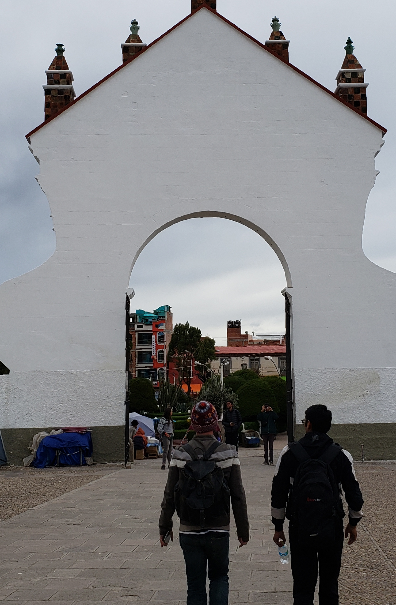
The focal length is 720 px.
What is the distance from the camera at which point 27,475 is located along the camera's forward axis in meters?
13.3

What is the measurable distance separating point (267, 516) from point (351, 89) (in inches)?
419

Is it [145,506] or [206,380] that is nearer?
[145,506]

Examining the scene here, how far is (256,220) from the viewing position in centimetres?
1501

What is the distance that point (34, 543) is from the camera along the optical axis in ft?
23.4

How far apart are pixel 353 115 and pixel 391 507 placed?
927 centimetres

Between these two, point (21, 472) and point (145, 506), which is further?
point (21, 472)

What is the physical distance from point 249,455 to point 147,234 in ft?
24.1

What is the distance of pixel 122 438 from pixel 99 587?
9242 millimetres

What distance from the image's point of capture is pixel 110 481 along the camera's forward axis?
12.0 metres

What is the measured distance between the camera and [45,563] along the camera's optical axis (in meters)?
6.28

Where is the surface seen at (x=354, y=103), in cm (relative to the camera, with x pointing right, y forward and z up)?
(349, 1580, 443)

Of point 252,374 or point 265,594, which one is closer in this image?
point 265,594

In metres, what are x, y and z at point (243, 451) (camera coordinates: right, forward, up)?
(1.36, 21.46, -4.47)

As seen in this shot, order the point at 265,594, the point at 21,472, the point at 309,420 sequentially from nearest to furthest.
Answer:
the point at 309,420 → the point at 265,594 → the point at 21,472

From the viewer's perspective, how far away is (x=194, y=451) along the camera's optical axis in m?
4.16

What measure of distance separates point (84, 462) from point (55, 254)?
4304 mm

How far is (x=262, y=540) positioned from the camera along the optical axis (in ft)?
23.7

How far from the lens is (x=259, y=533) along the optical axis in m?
7.54

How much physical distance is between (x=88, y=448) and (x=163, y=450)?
60.6 inches

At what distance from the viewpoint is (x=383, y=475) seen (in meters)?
12.2

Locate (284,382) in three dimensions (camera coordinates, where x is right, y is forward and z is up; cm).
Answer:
(374, 3085, -344)

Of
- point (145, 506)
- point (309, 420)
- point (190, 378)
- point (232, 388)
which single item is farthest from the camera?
point (190, 378)
